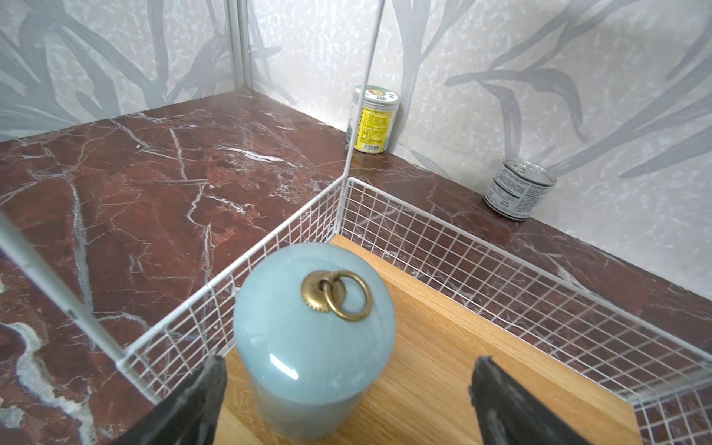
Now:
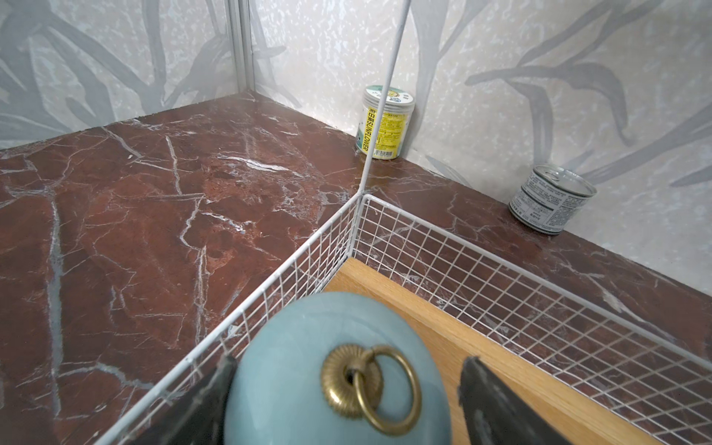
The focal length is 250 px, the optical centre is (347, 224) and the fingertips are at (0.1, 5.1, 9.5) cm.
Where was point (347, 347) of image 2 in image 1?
[320, 271]
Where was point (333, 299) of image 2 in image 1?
[313, 247]
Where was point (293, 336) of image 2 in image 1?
[283, 267]
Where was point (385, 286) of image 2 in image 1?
[367, 258]
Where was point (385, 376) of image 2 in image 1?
[347, 289]
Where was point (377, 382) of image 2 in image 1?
[341, 292]
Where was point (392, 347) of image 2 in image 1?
[352, 272]
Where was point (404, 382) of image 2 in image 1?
[360, 292]
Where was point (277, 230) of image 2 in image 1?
[274, 211]
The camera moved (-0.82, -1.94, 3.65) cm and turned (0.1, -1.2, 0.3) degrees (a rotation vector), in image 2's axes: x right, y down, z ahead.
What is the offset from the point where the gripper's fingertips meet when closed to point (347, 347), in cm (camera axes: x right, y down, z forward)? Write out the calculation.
Match in image 1: (320, 271)
Lens distortion: small
With the camera's turn undone = (320, 271) rotated by (-0.1, 1.2, -0.3) degrees = (326, 271)
Disparity in y = 271 - 347 = -76 px
Pixels from centre = 271 - 224 = 47 px
Depth = (focal length × move down - pixels from centre × move ahead) / disparity = (250 × (-1.94) - 47 × 3.65) / (-76) = (-485 - 171.55) / (-76) = -656.55 / (-76) = 8.6 cm
Right of the camera ≈ 0.0 cm
Down from the camera ≈ 3.9 cm
From the fingertips = (right, down, depth) - fingertips = (0.0, 3.9, 8.6) - (0.1, 5.1, 9.5) = (-0.1, -1.2, -0.9) cm
Would closing now pinch that exact spot? maybe
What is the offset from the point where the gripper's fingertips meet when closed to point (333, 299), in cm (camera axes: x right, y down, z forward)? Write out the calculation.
Match in image 1: (313, 247)
Lens distortion: small
With the camera's turn undone = (313, 247) rotated by (-0.1, 1.2, -0.3) degrees = (318, 248)
Disparity in y = 248 - 299 = -51 px
Pixels from centre = 248 - 224 = 24 px
Depth = (focal length × move down - pixels from centre × move ahead) / disparity = (250 × (-1.94) - 24 × 3.65) / (-51) = (-485 - 87.6) / (-51) = -572.6 / (-51) = 11.2 cm
Right of the camera ≈ -0.6 cm
Down from the camera ≈ 3.1 cm
From the fingertips = (right, down, depth) - fingertips = (-0.6, 3.1, 11.2) - (0.1, 5.1, 9.5) = (-0.7, -2.0, 1.7) cm
Would closing now pinch that exact spot? no
